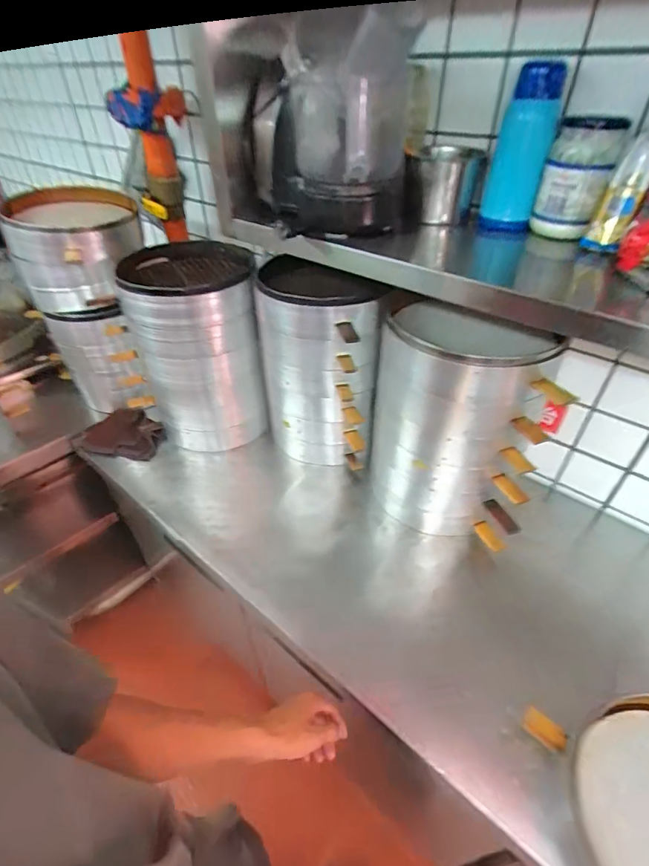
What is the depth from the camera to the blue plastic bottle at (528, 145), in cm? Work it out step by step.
Edges: (549, 60), (499, 231)
Physical size across the view ≈ 26.5 cm
Apparent size = √((549 − 499)² + (231 − 60)²) = 178 px
Focal length ≈ 420 px
Distance = focal length × physical size ÷ apparent size = 420 × 26.5 ÷ 178 = 62.5 cm
